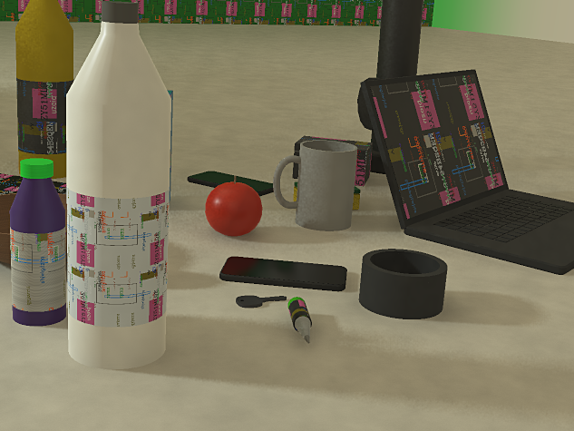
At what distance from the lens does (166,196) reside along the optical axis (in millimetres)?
752

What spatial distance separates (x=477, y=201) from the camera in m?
1.370

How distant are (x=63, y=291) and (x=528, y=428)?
0.452 meters

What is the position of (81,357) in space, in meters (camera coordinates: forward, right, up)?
(0.764, -0.182, -0.125)

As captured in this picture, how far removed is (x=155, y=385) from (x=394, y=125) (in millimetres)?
633

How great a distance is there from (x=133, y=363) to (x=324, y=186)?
494 millimetres

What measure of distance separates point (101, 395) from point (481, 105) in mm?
947

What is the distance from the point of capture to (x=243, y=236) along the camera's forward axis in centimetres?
115.8

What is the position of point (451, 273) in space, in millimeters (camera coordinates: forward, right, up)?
(1063, 202, -71)

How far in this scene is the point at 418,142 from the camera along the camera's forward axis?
1.280 metres

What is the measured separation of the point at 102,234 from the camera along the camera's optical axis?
0.725 meters

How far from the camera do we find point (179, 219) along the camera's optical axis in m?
1.218

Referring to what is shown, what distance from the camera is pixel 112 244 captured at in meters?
0.727

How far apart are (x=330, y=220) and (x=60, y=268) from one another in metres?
0.461

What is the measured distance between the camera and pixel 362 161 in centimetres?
146.3

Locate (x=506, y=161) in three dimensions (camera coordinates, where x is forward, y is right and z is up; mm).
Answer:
(1763, 448, 111)

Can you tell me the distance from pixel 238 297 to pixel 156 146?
262 millimetres

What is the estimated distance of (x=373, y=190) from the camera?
1.453m
